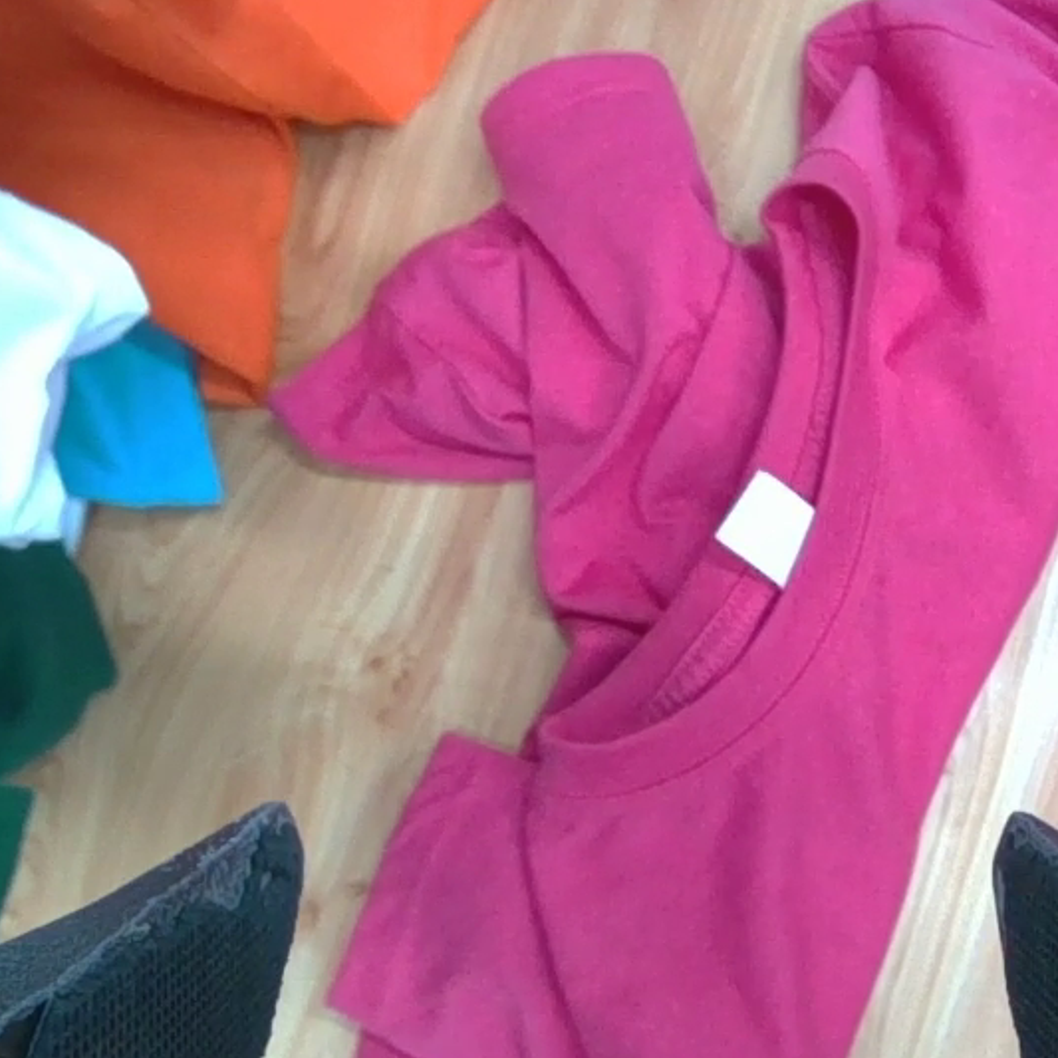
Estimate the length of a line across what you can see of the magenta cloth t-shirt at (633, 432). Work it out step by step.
Real size ≈ 24.6 cm
Edges: (377, 292), (1004, 635)
Size in the image = √((1004 - 377)² + (635 - 292)²) = 715 px
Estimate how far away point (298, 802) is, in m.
0.45
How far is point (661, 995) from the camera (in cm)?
39.7
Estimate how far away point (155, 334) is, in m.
0.44
